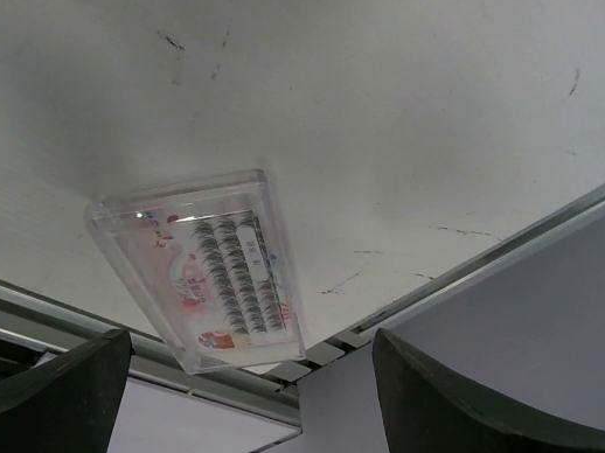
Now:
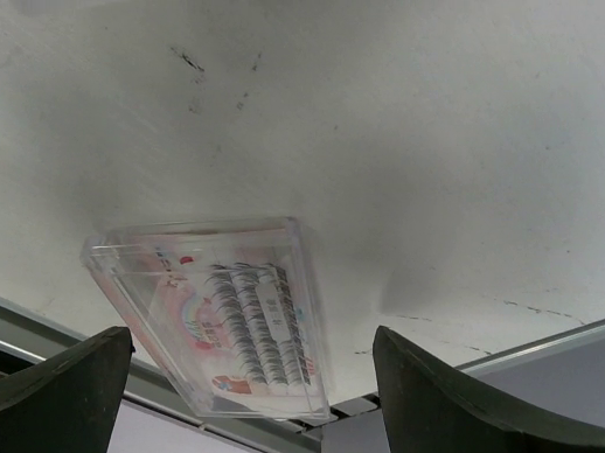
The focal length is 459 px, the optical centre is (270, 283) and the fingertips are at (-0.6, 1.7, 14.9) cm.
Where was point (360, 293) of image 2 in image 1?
[322, 233]
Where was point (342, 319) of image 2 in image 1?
[309, 259]
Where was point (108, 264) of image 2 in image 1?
[106, 228]
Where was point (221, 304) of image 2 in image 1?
[204, 258]
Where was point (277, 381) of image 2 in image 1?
[257, 330]
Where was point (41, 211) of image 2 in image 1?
[43, 186]
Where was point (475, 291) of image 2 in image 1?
[414, 220]
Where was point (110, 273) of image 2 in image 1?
[108, 237]
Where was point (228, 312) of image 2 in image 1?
[211, 265]
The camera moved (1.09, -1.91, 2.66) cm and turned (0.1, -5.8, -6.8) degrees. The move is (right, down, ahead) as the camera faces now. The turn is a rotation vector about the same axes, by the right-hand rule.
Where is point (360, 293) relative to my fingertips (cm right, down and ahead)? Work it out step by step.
Same point in image 1: (322, 233)
Lens distortion: small
Without the rotation = (322, 233) rotated by (-0.1, 5.8, 6.8) degrees = (375, 242)
Parallax in y = 242 − 293 = -51 px
Pixels from centre = 242 − 283 = -41 px
Depth = (focal length × move down − pixels from centre × move ahead) / parallax = (459 × (-1.91) − (-41) × 2.66) / (-51) = (-876.69 − (-109.06)) / (-51) = -767.63 / (-51) = 15.1 cm
Right of the camera = (x − centre x) × depth / focal length = (360 − 270) × 15.1 / 459 = 3.0 cm
Down from the camera = (y − centre y) × depth / focal length = (293 − 283) × 15.1 / 459 = 0.3 cm
Offset = (right, down, depth) − fingertips = (3.0, 0.3, 15.1) − (-0.6, 1.7, 14.9) = (3.6, -1.4, 0.2) cm
Between the fingers? maybe
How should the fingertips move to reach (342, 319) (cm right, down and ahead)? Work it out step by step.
Same point in image 1: (309, 259)
Lens distortion: small
Without the rotation = (309, 259) rotated by (-0.1, 5.8, 6.8) degrees = (359, 267)
Parallax in y = 267 − 319 = -52 px
Pixels from centre = 267 − 283 = -16 px
Depth = (focal length × move down − pixels from centre × move ahead) / parallax = (459 × (-1.91) − (-16) × 2.66) / (-52) = (-876.69 − (-42.56)) / (-52) = -834.13 / (-52) = 16.0 cm
Right of the camera = (x − centre x) × depth / focal length = (342 − 270) × 16.0 / 459 = 2.5 cm
Down from the camera = (y − centre y) × depth / focal length = (319 − 283) × 16.0 / 459 = 1.3 cm
Offset = (right, down, depth) − fingertips = (2.5, 1.3, 16.0) − (-0.6, 1.7, 14.9) = (3.1, -0.4, 1.1) cm
Between the fingers? maybe
